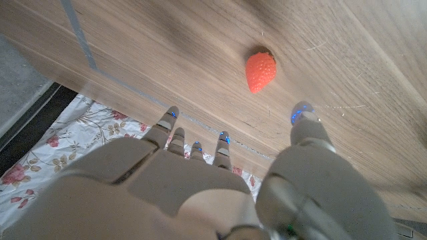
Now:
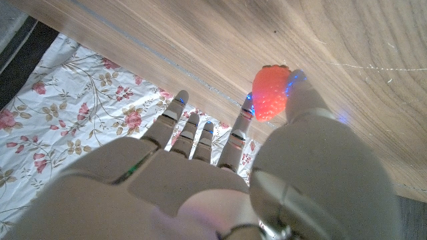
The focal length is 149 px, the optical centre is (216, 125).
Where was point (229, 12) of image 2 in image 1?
[224, 77]
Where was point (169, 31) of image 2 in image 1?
[178, 89]
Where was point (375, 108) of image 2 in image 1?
[342, 134]
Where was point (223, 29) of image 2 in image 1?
[220, 87]
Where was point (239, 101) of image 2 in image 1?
[237, 139]
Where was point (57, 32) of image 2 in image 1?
[76, 93]
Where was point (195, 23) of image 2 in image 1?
[199, 84]
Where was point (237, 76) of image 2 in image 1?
[232, 118]
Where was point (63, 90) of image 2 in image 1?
[75, 141]
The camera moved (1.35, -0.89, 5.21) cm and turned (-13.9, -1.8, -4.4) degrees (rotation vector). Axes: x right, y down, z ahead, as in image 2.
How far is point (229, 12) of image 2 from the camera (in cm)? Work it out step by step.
In image 1: (224, 77)
Lens distortion: small, but non-square pixels can throw off triangulation
Estimated depth: about 17.6 cm
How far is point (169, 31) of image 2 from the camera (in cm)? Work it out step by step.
In image 1: (178, 89)
Lens distortion: small, but non-square pixels can throw off triangulation
Estimated depth: about 24.8 cm
